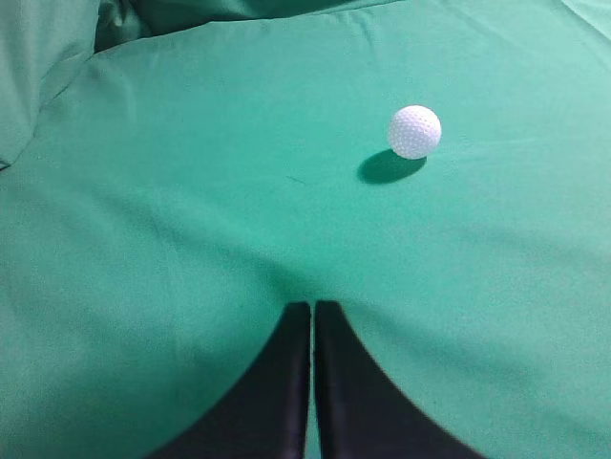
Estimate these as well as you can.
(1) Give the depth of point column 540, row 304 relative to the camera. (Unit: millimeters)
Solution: 261 mm
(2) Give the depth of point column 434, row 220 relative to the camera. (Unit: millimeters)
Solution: 310 mm
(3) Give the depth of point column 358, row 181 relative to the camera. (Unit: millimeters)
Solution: 343 mm
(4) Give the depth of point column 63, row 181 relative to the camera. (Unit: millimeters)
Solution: 346 mm
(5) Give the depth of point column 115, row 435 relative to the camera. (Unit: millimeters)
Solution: 227 mm
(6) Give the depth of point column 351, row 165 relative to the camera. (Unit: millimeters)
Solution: 356 mm
